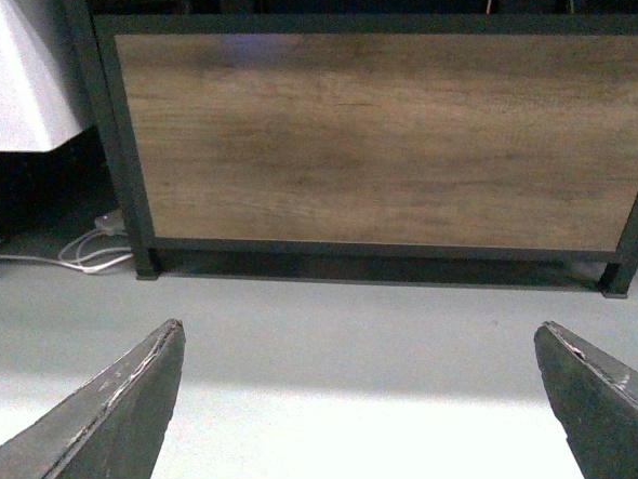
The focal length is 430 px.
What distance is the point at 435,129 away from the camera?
0.736 meters

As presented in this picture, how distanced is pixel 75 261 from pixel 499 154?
0.995m

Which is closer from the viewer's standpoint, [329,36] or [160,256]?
[329,36]

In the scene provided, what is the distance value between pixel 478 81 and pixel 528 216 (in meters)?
0.279

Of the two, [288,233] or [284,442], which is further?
[288,233]

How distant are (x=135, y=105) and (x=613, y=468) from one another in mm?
825

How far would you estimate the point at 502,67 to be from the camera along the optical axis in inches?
26.82

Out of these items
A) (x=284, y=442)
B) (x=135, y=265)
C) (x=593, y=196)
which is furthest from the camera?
(x=135, y=265)

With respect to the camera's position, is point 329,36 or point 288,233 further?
point 288,233

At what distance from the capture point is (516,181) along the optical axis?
77.5cm

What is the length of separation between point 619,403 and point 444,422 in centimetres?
65.7

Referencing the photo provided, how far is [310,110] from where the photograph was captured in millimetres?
735

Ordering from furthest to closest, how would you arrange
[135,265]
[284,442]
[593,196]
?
[135,265], [593,196], [284,442]

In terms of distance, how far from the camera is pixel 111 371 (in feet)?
0.259

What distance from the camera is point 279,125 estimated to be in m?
0.753

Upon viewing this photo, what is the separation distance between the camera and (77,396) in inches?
2.81

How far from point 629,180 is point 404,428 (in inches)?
23.18

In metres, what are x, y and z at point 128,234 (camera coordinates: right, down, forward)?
(-0.407, -0.011, 0.917)

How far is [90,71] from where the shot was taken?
73.7 cm

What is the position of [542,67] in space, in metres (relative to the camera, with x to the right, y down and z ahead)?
(0.355, -0.274, 0.678)

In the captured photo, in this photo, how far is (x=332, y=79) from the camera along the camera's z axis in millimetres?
707

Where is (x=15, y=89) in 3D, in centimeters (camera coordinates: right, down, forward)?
(-52.3, -25.9, 73.8)

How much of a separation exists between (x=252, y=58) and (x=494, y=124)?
419 millimetres
